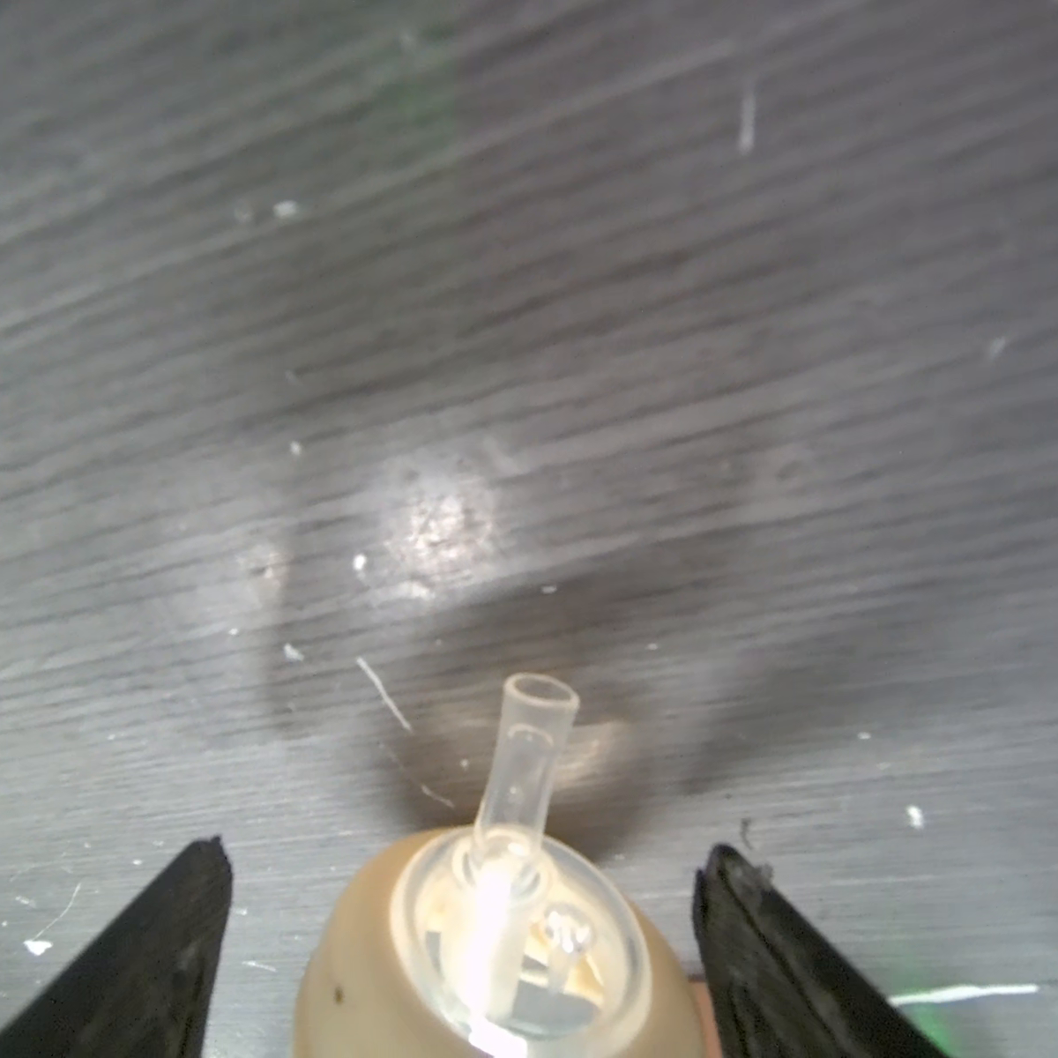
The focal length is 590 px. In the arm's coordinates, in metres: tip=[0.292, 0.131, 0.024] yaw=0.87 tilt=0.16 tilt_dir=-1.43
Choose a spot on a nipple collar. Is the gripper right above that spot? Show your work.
Nipple collar: pixel (340, 970)
Going straight down, the gripper lands at: (483, 872)
Error right in the image: about -0.018 m
Error up in the image: about -0.001 m
Image right, in the arm's axes = (cos(yaw), sin(yaw)) = (cos(0.87), sin(0.87)) = (0.645, 0.764)
Image up, in the arm's axes = (-sin(yaw), cos(yaw)) = (-0.764, 0.645)
Move = error right * image right + error up * image up = -0.018 * (0.645, 0.764) + (-0.001) * (-0.764, 0.645) = (-0.011, -0.014) m
New position = tip + move = (0.292, 0.131) + (-0.011, -0.014) = (0.281, 0.117) m
Distance to move = sqrt((-0.011)^2 + (-0.014)^2) = 0.018 m
Lined up (within 0.02 m)? 0.018 < 0.02, so yes
